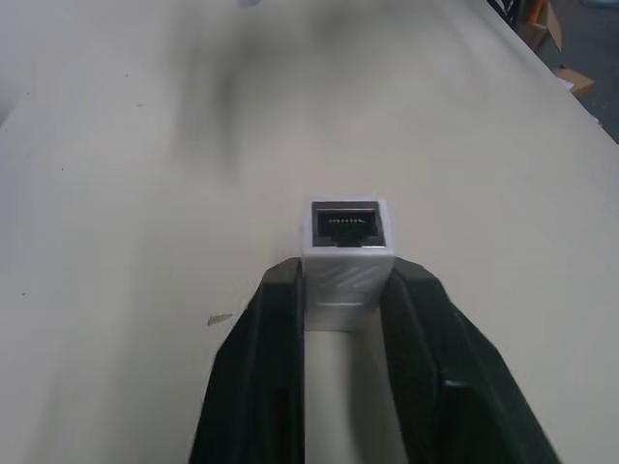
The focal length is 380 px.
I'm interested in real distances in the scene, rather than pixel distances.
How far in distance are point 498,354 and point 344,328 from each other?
45 mm

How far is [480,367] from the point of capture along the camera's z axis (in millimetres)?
62

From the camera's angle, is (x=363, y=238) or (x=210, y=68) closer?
(x=363, y=238)

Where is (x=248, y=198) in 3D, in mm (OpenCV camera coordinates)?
(-22, -13, 140)

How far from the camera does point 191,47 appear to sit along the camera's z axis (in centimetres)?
21.0

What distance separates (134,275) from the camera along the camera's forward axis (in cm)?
11.7

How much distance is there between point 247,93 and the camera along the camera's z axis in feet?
0.60

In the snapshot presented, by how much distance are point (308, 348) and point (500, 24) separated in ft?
0.81

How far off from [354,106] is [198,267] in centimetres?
10.8

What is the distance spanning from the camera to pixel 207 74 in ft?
0.63

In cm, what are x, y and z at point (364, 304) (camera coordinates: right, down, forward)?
(1.3, 1.7, 9.4)

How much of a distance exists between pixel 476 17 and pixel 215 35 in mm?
166

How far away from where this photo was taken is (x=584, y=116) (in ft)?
0.61

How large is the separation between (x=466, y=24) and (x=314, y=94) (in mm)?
130

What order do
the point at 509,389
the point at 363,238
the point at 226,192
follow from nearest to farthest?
the point at 509,389, the point at 363,238, the point at 226,192

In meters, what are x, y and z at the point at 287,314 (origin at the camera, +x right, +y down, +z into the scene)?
(-0.004, 0.015, 0.070)

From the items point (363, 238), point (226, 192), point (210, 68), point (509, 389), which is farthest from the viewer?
point (210, 68)

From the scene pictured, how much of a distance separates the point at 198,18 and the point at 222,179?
146mm

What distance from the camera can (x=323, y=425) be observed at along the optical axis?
3.54 inches

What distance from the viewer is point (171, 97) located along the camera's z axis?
0.18 metres

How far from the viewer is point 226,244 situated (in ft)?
0.41

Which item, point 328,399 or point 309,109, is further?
point 309,109

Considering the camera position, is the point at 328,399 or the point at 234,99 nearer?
the point at 328,399
